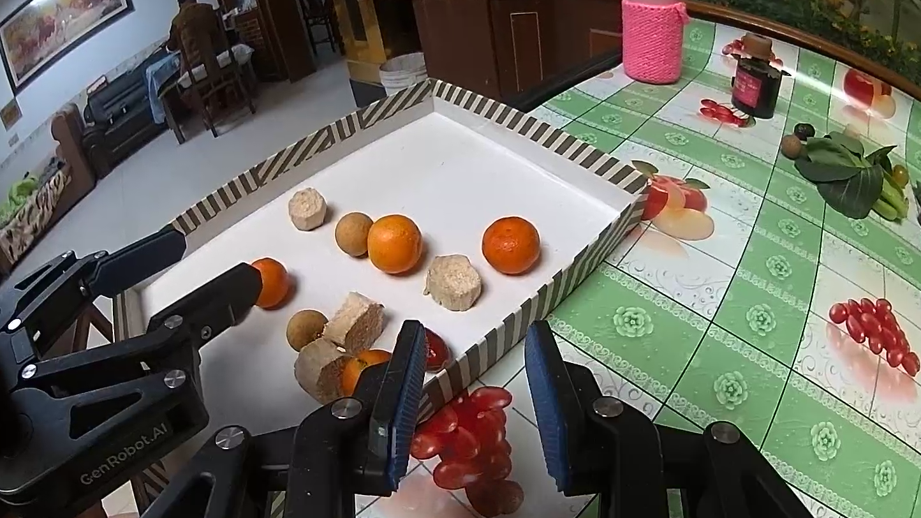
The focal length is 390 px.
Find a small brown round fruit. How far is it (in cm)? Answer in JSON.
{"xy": [354, 225], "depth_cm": 23.6}
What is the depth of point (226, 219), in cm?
27.1
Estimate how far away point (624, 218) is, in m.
0.211
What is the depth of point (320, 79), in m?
3.048
